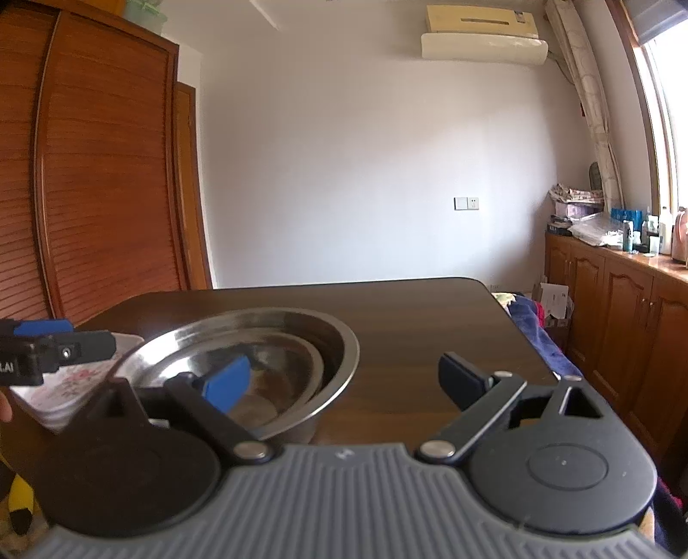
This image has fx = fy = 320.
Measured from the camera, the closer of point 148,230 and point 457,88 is point 148,230.
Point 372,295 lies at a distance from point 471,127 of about 1.79 meters.
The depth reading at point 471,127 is 1.71 meters.
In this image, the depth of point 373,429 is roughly 0.18 meters.
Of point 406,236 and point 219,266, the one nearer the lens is point 406,236.
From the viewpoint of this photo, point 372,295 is 0.42 meters away.
